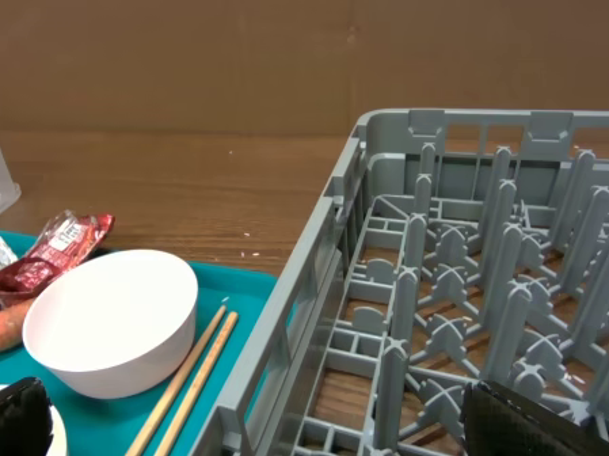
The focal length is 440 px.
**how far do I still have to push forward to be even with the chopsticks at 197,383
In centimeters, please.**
15.6 centimeters

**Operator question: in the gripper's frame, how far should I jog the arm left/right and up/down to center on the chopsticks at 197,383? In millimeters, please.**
Left: 40 millimeters and down: 137 millimeters

